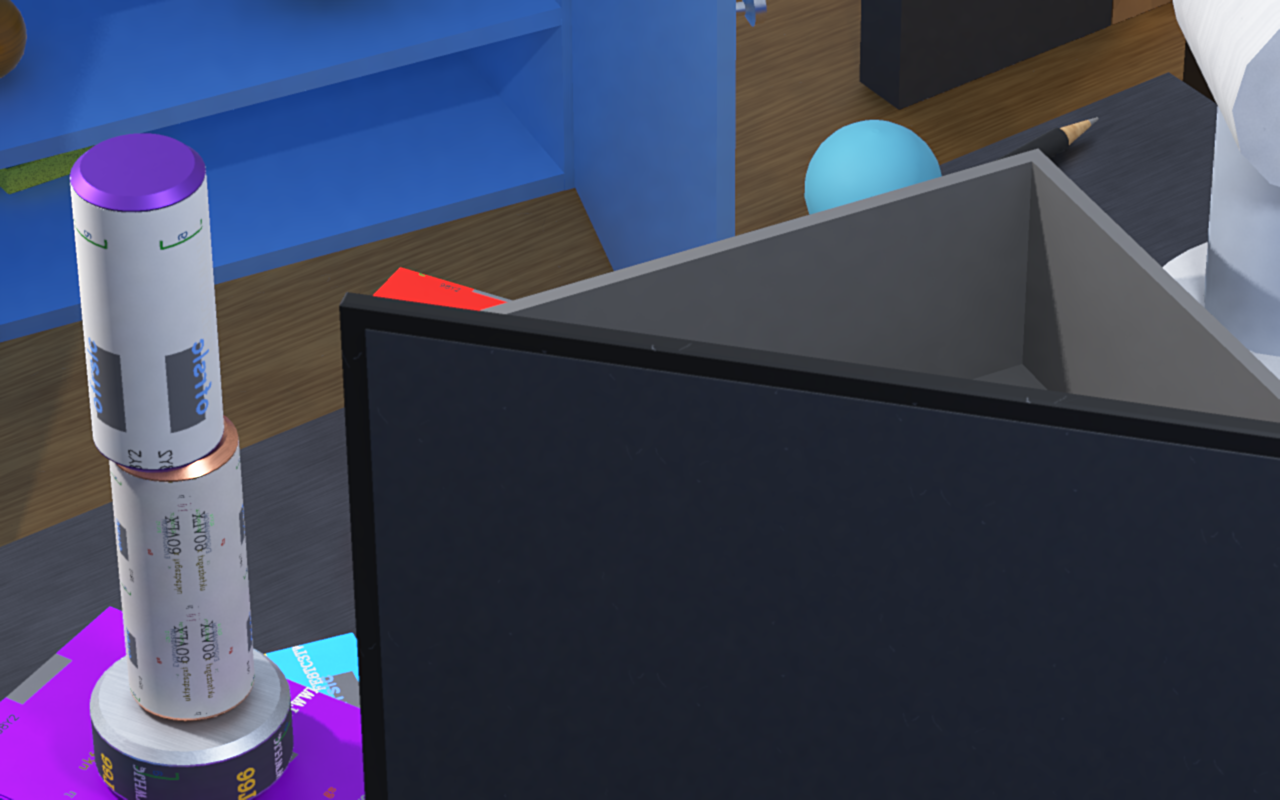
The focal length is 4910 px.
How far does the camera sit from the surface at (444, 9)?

3.99 m

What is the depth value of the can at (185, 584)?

2.02 m

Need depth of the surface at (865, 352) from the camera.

2.32 m

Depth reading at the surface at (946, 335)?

2.34 m

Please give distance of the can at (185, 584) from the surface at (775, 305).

0.38 m

